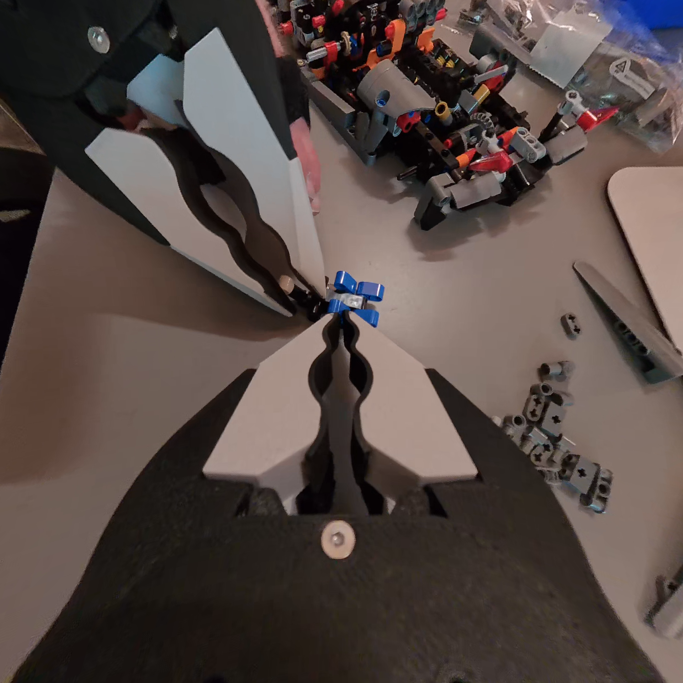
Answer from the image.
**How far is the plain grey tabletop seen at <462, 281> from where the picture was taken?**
0.185 metres

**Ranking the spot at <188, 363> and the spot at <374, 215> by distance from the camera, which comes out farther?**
the spot at <374, 215>

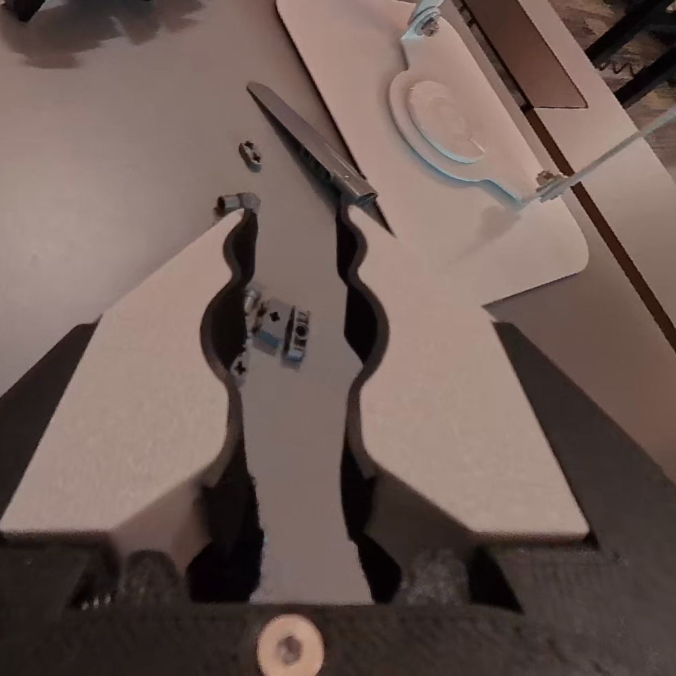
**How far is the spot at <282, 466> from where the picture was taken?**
0.209 metres

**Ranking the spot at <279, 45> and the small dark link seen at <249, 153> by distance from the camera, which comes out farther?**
the spot at <279, 45>

